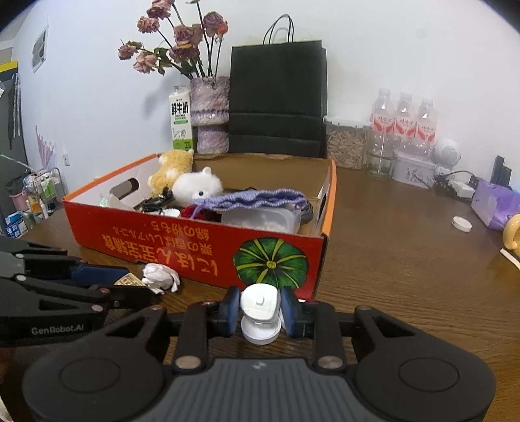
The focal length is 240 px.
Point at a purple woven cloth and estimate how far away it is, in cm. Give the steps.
Pixel: (252, 198)
Edge pixels: (196, 206), (305, 195)
Span in pixels = √((305 - 196)² + (206 - 195)²) = 110 px
True span ≈ 10.4 cm
Depth = focal length · true span / span in pixels = 240 · 10.4 / 110 = 22.7 cm
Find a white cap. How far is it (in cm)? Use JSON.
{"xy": [259, 299], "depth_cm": 12.8}
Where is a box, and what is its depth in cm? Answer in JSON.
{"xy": [208, 252], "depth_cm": 19.8}
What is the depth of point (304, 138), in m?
0.56
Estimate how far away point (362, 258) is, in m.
0.26
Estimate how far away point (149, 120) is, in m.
0.84
